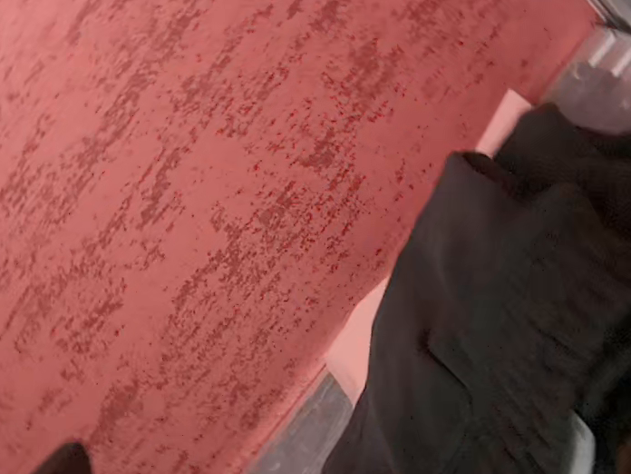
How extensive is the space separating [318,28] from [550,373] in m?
0.311

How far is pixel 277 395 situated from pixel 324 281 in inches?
4.42

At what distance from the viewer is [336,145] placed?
0.498m

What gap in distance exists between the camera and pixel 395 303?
1.032 ft

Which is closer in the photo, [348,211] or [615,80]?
[615,80]

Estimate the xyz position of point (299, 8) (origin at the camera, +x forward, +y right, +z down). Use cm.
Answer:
(44.1, -1.1, -16.1)

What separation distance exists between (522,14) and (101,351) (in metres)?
0.438

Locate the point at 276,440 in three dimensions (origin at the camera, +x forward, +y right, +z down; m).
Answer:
(0.565, -0.032, 0.159)

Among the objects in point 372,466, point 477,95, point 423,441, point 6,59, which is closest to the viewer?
point 423,441

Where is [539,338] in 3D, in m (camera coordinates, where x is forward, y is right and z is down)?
(0.226, 0.082, 0.033)

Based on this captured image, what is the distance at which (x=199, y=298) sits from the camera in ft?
1.756

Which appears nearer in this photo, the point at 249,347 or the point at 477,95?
the point at 477,95

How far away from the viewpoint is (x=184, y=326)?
545mm

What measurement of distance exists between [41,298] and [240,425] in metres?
0.215

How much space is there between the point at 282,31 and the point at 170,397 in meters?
0.319

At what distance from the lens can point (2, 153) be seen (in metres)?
0.442

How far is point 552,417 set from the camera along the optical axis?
0.220 meters

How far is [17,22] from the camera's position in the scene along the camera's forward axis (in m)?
0.404

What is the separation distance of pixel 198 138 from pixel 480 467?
31.4 cm

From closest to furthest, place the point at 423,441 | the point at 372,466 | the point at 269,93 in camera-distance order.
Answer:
1. the point at 423,441
2. the point at 372,466
3. the point at 269,93

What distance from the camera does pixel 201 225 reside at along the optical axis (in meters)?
0.504

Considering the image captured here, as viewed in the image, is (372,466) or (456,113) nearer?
(372,466)

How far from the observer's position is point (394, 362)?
0.291 metres
